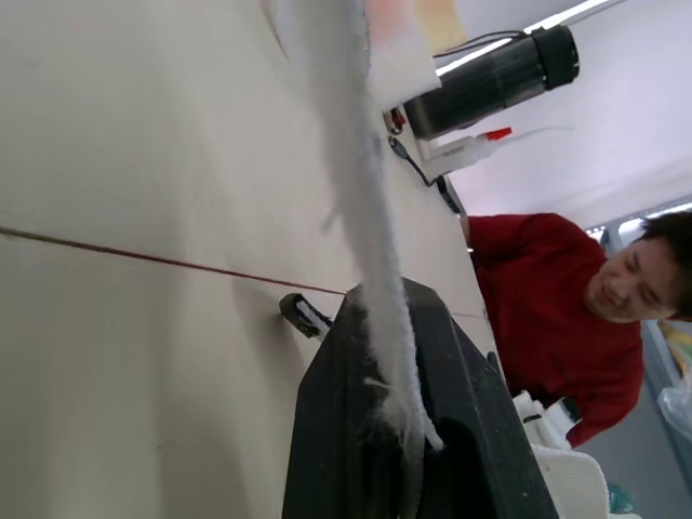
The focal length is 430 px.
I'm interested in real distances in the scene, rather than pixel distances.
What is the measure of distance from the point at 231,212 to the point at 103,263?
0.052 meters

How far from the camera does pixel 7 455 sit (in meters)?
0.062

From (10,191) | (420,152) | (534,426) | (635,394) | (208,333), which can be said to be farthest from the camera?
(635,394)

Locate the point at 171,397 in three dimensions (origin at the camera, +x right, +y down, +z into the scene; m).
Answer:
(-0.038, 0.030, 0.092)

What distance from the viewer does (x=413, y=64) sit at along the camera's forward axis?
350 millimetres

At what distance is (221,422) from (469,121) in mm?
517

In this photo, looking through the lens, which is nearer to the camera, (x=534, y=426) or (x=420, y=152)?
(x=534, y=426)

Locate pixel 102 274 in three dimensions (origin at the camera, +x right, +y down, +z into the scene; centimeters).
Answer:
(-5.0, 0.3, 8.6)

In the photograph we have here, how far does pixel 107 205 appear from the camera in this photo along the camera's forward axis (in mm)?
92

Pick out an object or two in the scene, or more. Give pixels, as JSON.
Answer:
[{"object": "frayed white strap", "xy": [368, 216]}]

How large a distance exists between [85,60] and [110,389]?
0.249ft

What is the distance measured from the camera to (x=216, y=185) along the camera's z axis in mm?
131

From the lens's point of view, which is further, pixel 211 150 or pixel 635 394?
pixel 635 394

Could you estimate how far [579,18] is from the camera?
0.860m

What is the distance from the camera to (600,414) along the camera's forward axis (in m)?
0.889

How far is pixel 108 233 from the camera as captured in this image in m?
0.090

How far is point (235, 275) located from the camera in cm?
12.7

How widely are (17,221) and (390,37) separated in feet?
1.028
